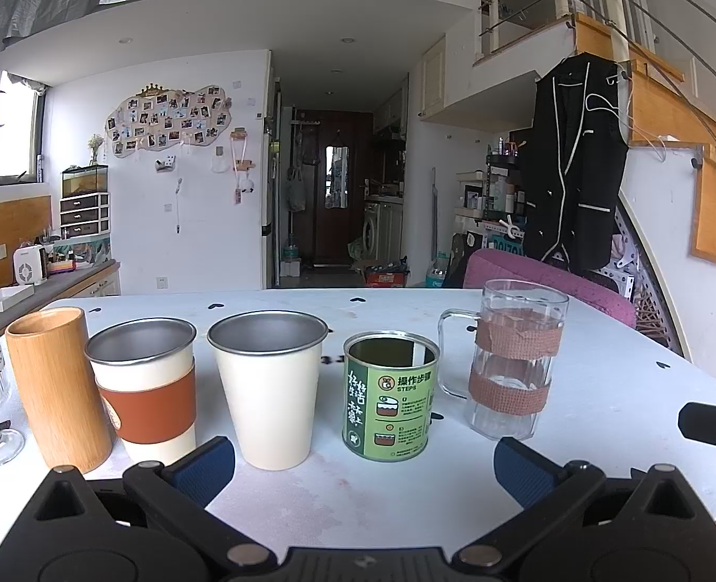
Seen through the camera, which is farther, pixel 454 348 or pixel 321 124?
pixel 321 124

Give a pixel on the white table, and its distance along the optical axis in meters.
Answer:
(602, 386), 0.390 meters

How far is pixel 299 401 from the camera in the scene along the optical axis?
0.795 ft

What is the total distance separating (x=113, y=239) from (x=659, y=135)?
113.50 inches

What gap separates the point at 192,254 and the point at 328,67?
1681 millimetres

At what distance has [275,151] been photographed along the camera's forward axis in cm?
281.4

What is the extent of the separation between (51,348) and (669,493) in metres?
0.305

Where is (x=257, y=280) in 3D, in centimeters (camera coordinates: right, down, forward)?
(-66.1, -7.7, 255.5)

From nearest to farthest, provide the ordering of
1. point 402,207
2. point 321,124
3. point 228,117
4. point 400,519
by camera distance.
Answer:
1. point 400,519
2. point 228,117
3. point 402,207
4. point 321,124

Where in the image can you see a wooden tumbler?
(57, 386)

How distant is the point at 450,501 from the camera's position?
0.753ft

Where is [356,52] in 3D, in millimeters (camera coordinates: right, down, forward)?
(-17, -1605, 2282)

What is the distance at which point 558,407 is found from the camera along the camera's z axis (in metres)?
0.346

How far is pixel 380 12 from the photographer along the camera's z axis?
165.0 cm

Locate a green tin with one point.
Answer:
(390, 396)

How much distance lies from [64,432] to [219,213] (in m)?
2.380

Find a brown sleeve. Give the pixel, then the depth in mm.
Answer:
(151, 415), 211 mm

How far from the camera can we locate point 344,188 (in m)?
4.392

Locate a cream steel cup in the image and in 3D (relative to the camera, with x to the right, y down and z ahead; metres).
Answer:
[271,386], at (-0.052, 0.056, 0.227)

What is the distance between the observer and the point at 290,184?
403.4 centimetres

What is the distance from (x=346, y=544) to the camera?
191 millimetres

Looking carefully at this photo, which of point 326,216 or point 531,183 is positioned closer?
point 531,183
